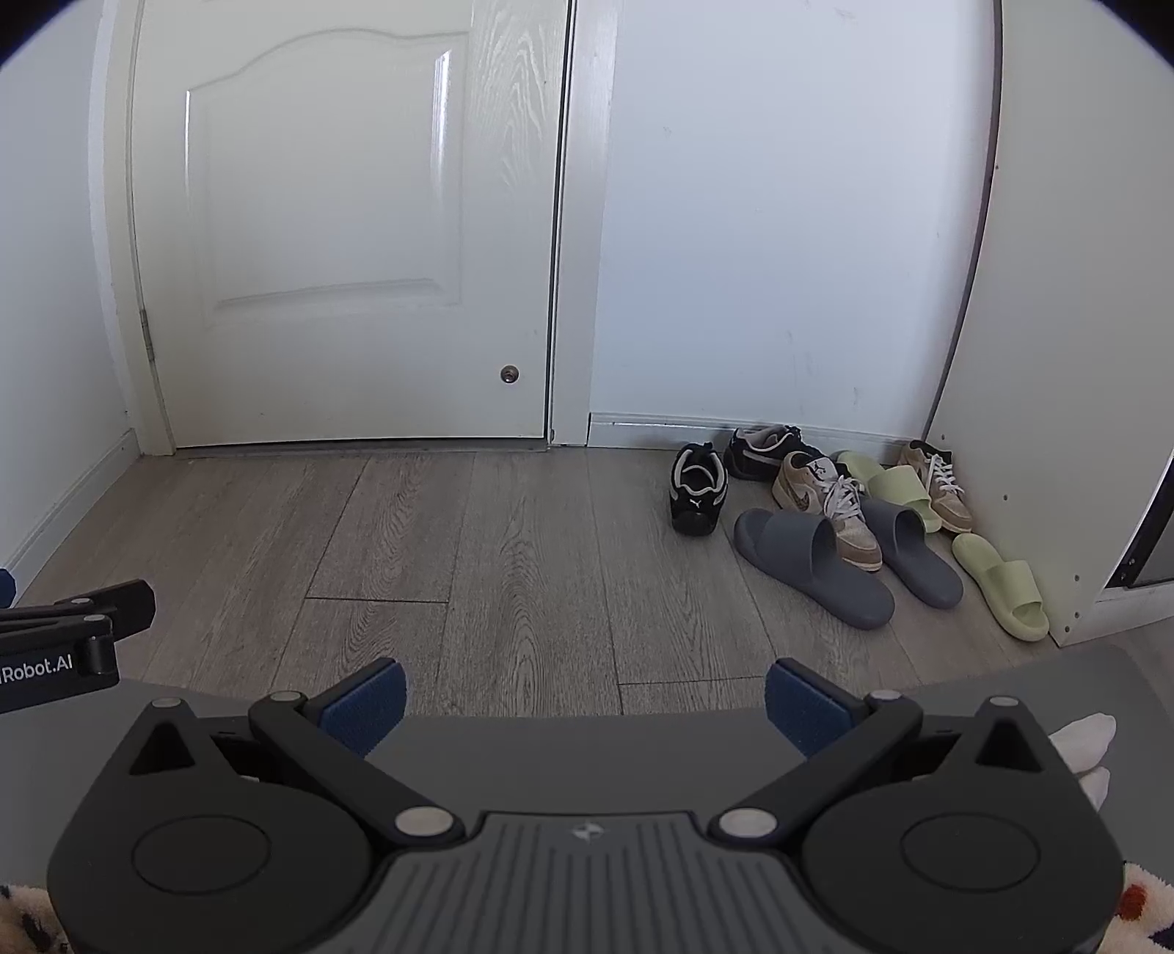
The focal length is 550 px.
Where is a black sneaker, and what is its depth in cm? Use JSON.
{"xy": [698, 490], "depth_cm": 58.2}
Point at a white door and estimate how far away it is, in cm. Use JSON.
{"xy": [345, 221], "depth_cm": 50.0}
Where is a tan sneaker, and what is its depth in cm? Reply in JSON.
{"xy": [830, 507], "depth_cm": 53.3}
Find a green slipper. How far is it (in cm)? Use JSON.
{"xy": [1002, 584], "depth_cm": 48.2}
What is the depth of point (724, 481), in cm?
56.3
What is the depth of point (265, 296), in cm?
53.2
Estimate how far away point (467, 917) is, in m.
0.040
